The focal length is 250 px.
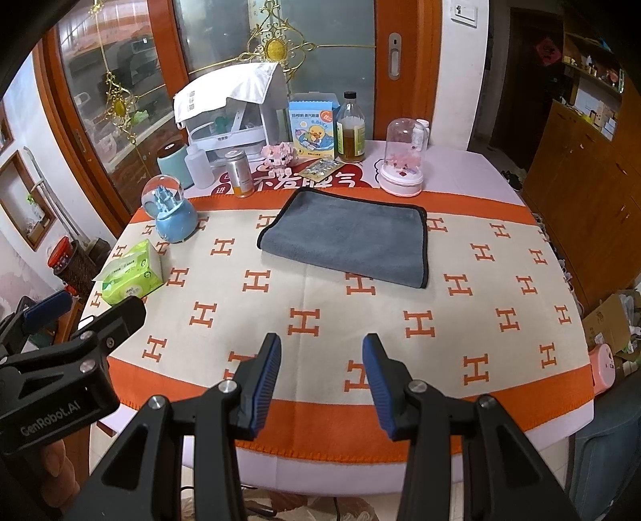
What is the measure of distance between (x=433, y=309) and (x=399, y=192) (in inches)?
11.16

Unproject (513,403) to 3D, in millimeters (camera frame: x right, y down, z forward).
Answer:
(291, 193, 246)

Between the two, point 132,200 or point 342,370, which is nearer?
point 342,370

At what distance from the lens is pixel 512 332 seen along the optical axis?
0.313 meters

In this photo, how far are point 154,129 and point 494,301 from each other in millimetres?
2136

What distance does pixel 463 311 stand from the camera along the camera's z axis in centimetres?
34.7

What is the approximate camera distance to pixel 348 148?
57.7 cm

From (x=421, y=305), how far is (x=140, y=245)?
0.544 m

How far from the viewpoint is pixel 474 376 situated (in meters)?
0.284

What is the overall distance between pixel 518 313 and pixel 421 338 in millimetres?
208

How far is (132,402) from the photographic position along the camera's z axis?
277mm

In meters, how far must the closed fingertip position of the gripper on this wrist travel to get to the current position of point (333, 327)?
0.225

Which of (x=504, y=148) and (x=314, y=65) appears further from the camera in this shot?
(x=504, y=148)

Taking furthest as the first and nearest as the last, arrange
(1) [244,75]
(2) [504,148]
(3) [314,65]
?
(2) [504,148], (3) [314,65], (1) [244,75]

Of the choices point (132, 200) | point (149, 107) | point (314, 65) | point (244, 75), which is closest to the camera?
point (244, 75)

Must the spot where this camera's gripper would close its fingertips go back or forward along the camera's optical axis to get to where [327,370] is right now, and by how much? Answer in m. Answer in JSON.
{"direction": "forward", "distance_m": 0.184}

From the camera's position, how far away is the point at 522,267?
38.4 cm

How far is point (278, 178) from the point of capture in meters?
0.591

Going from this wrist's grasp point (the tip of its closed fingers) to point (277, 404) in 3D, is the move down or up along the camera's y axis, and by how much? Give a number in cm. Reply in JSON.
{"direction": "down", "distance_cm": 13.3}

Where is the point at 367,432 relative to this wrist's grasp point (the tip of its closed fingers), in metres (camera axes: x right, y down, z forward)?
(0.057, 0.162, 0.131)

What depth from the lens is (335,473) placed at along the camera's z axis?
0.759 feet

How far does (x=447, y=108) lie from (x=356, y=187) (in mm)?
465

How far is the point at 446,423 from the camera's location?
60mm

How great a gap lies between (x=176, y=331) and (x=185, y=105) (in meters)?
0.587

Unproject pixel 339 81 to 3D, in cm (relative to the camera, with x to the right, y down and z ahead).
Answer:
(5.6, -60.4, 58.6)

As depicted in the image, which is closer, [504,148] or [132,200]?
[132,200]

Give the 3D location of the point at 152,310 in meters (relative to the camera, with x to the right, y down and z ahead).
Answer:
(-0.318, 0.067, 0.381)
